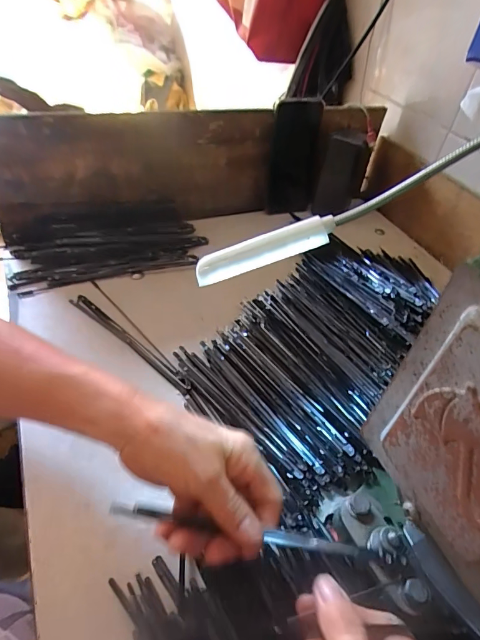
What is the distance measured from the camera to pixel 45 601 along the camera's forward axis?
0.275 metres

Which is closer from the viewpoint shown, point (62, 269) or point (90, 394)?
point (90, 394)

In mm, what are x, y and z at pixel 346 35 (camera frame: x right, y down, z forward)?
(190, -505, 724)

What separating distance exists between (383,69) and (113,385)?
69.5cm

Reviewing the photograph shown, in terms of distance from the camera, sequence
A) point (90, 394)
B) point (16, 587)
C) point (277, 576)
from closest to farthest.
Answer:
point (90, 394)
point (277, 576)
point (16, 587)

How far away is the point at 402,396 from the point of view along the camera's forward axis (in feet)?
0.616

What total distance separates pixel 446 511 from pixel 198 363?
0.293 m

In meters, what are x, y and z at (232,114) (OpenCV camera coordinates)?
(-0.011, -0.294, 0.582)

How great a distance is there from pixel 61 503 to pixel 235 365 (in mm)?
198

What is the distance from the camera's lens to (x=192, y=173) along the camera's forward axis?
23.98 inches

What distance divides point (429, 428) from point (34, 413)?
0.821 ft

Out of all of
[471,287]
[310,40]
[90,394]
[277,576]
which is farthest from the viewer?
[310,40]

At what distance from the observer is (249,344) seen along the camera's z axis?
435mm

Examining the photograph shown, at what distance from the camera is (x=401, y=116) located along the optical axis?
669 mm

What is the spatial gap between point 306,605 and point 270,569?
0.220 ft

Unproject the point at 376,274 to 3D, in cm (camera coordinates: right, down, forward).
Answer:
(17.8, -6.0, 53.2)

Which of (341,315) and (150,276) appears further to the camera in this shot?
(150,276)

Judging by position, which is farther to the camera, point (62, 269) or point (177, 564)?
point (62, 269)

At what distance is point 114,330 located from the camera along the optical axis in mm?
462

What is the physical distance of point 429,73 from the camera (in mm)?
657

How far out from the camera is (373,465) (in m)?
0.347

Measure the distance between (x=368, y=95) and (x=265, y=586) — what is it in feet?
2.503

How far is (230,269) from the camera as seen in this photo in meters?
0.252
